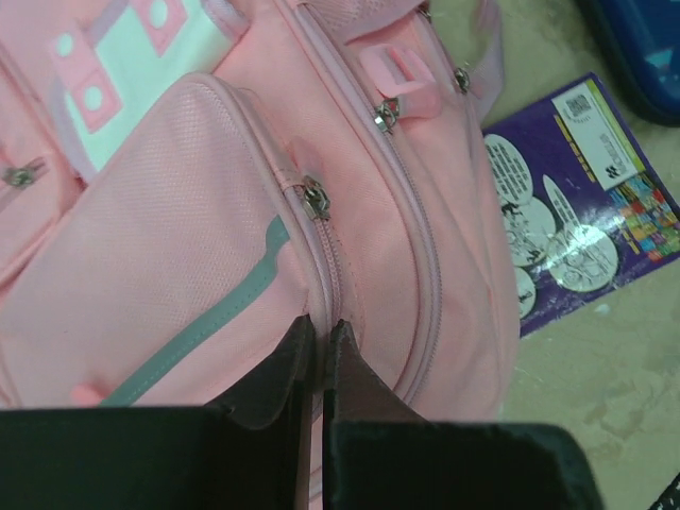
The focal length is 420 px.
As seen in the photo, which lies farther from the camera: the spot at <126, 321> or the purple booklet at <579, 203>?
the purple booklet at <579, 203>
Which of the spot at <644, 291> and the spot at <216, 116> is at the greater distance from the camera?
the spot at <644, 291>
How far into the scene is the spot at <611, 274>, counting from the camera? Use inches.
10.1 inches
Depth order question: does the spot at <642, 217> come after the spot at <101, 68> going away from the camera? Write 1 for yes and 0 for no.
1
